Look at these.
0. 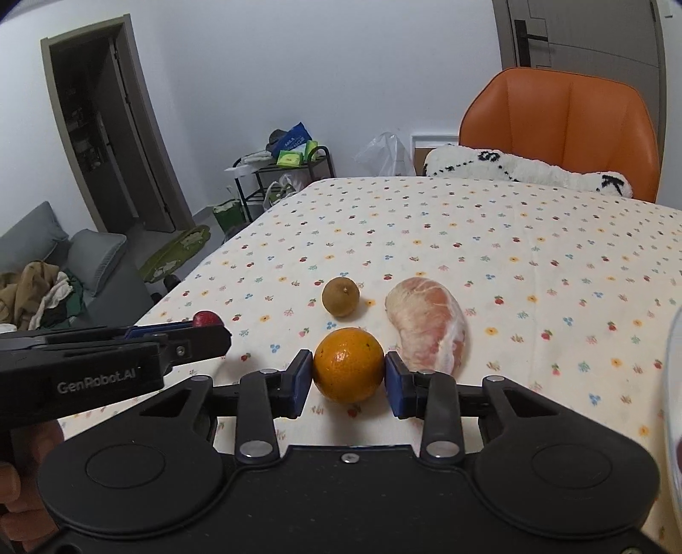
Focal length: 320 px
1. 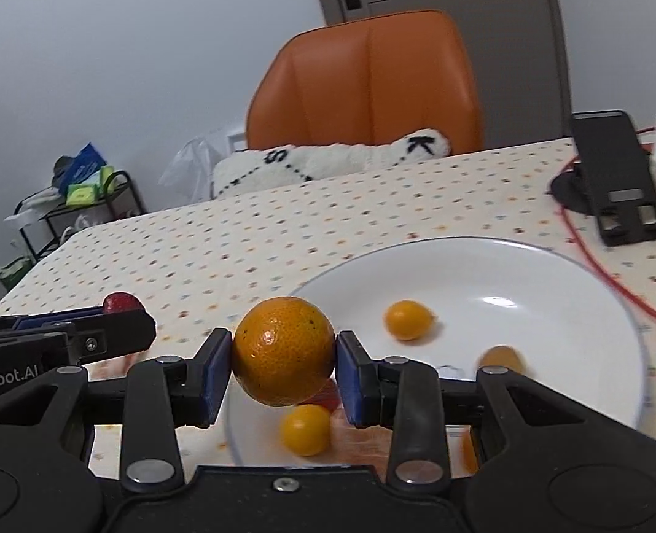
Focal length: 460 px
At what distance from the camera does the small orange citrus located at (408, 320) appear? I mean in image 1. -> 26.1 cm
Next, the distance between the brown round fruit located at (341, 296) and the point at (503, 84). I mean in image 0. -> 70.3 cm
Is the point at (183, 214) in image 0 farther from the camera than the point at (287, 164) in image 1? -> Yes
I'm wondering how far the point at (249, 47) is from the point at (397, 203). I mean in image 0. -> 189.6 cm
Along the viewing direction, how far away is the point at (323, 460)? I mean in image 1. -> 20.5 cm
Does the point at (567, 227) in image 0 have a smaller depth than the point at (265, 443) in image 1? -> No
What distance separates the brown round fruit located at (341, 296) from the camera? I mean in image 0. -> 21.4 cm
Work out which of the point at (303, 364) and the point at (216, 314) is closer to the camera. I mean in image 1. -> The point at (303, 364)
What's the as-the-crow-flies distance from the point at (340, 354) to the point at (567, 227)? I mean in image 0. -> 26.9 cm
